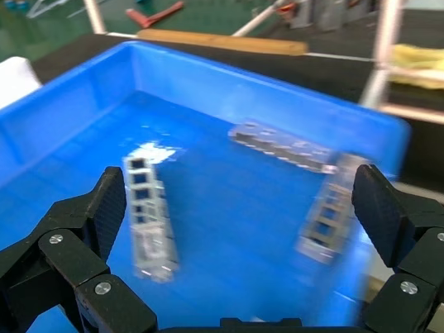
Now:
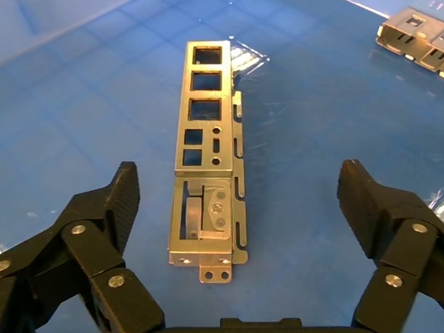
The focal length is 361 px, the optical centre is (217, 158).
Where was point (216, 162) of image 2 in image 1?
[153, 220]
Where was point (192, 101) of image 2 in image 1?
[134, 190]
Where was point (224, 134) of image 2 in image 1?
[156, 205]
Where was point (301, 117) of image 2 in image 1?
[197, 190]
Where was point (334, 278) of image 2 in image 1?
[225, 268]
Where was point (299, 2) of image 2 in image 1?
[186, 120]
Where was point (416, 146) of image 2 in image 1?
[259, 194]
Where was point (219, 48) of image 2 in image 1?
[143, 159]
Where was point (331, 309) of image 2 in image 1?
[226, 283]
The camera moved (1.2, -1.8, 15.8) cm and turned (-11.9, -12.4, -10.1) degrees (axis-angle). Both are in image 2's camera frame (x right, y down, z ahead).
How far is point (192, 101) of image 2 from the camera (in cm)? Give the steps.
In image 1: (134, 190)
Lens distortion: small
Without the rotation = (134, 190) rotated by (11.9, 12.4, 10.1) degrees = (216, 107)
Parallax in x = 216 - 192 = 24 px
Pixels from centre = 216 - 217 = -1 px
Depth = (focal length * move right - pixels from centre * move ahead) / parallax = (361 * 1.2 - (-1) * 15.8) / 24 = (433.2 - (-15.8)) / 24 = 449 / 24 = 18.7 cm
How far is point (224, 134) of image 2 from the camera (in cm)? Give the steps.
In image 1: (156, 205)
Lens distortion: small
Without the rotation = (156, 205) rotated by (11.9, 12.4, 10.1) degrees = (234, 125)
Parallax in x = 234 - 224 = 10 px
Pixels from centre = 234 - 217 = 17 px
Depth = (focal length * move right - pixels from centre * move ahead) / parallax = (361 * 1.2 - 17 * 15.8) / 10 = (433.2 - 268.6) / 10 = 164.6 / 10 = 16.5 cm
